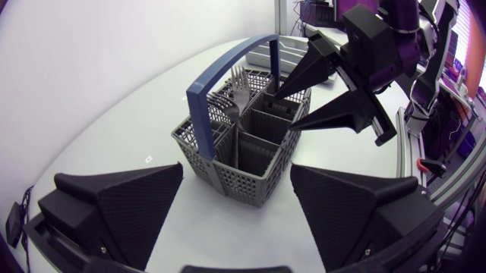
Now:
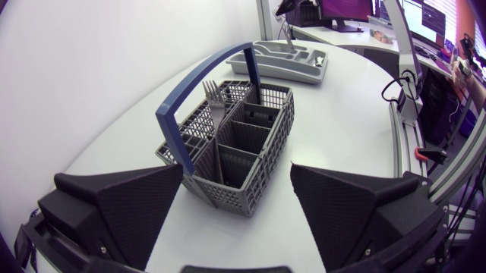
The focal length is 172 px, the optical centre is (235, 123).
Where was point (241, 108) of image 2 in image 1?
[261, 98]
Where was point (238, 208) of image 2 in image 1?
[250, 197]
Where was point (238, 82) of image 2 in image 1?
[258, 72]
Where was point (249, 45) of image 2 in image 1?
[276, 37]
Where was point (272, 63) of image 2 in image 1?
[286, 58]
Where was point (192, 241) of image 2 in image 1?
[198, 229]
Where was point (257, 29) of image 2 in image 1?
[271, 23]
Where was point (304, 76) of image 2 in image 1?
hidden
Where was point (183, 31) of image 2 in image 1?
[199, 17]
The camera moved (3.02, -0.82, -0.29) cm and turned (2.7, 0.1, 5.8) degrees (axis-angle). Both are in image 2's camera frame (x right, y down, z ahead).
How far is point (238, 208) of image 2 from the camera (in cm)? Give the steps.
Match in image 1: (250, 197)
Lens distortion: too large to triangulate
Depth: about 23.0 cm
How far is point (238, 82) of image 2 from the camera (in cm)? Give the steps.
Match in image 1: (258, 72)
Lens distortion: small
Without the rotation = (258, 72) rotated by (-2.7, -0.1, -5.8) degrees = (253, 79)
Disparity in x = 253 - 238 = 15 px
Pixels from centre = 253 - 235 = 18 px
Depth = (focal length * move right - pixels from centre * move ahead) / disparity = (172 * 3.02 - 18 * (-0.29)) / 15 = (519.44 - (-5.22)) / 15 = 524.66 / 15 = 35.0 cm
